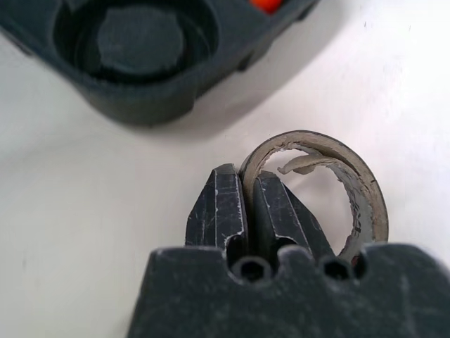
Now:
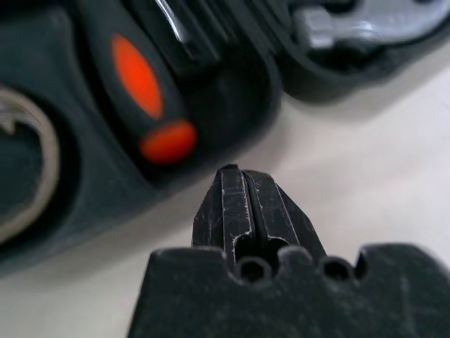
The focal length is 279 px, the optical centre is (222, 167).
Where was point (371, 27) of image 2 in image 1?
out of view
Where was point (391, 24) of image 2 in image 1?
out of view
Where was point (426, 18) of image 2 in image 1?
out of view
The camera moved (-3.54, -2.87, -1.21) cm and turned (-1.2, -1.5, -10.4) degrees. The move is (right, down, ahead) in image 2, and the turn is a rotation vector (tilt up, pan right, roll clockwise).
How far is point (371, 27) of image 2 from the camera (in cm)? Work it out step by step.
In image 1: out of view, so can't triangulate
Estimated depth ≈ 13.0 cm
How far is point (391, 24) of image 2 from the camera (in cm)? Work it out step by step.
In image 1: out of view, so can't triangulate
Estimated depth ≈ 13.2 cm
